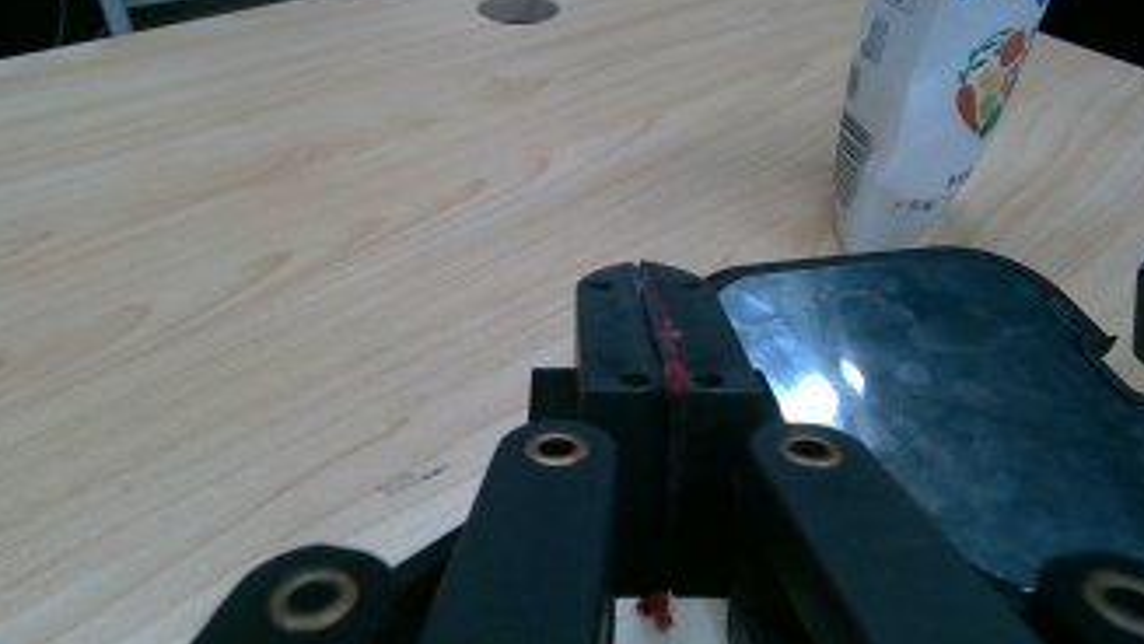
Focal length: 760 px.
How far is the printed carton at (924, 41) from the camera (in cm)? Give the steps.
Physical size ≈ 5.7 cm
Edge pixels: (865, 19), (1019, 76)
Apparent size = √((1019 - 865)² + (76 - 19)²) = 164 px
Distance from the camera = focal length × physical size / apparent size = 760 × 5.7 / 164 = 26.4 cm
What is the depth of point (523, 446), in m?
0.072
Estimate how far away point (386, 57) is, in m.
0.404
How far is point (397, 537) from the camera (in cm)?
19.4
